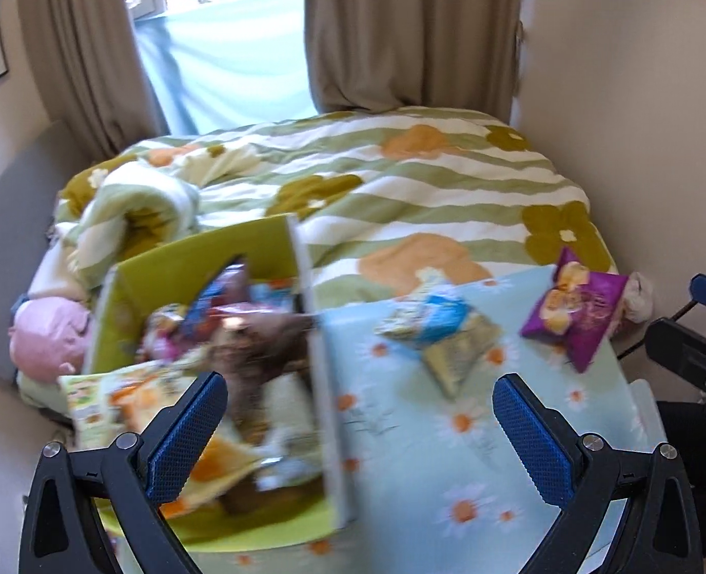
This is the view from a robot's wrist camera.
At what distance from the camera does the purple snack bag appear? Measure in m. 0.298
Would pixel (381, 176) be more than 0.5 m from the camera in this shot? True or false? True.
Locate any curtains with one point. (404, 36)
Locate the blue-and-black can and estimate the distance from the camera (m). No blue-and-black can in this image.
